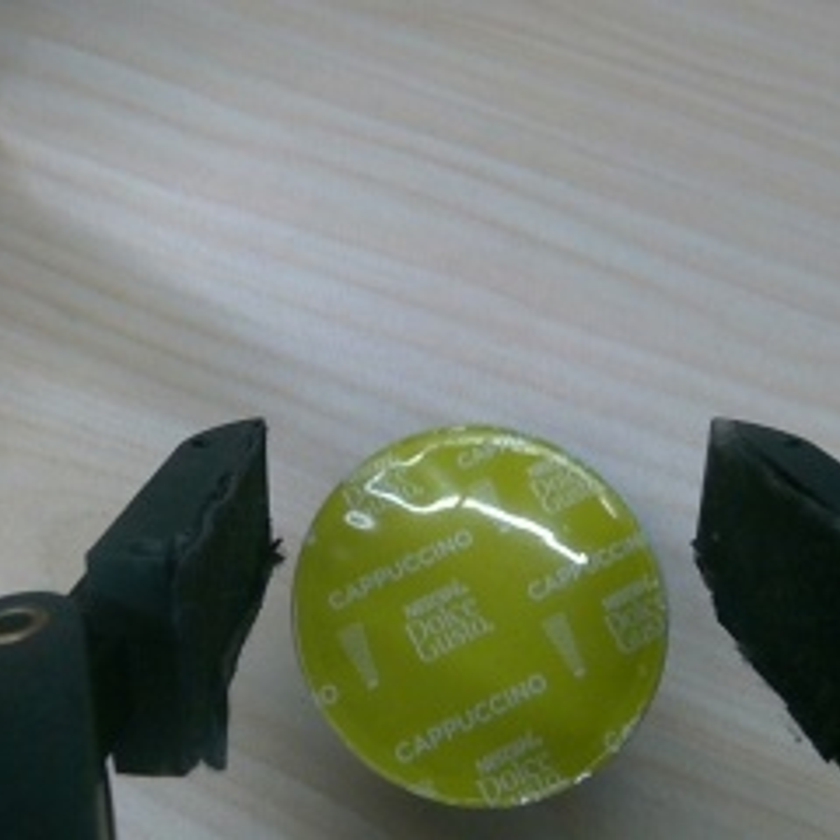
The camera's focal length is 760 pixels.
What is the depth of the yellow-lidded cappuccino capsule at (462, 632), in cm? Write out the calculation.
True size ≈ 5.1 cm
Endpoints: (350, 745), (607, 488)
Apparent size = √((607 − 350)² + (745 − 488)²) = 363 px
Depth = focal length × true size / apparent size = 760 × 5.1 / 363 = 10.7 cm
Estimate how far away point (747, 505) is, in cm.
8.7
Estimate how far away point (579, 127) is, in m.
0.191
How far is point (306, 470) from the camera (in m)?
0.151
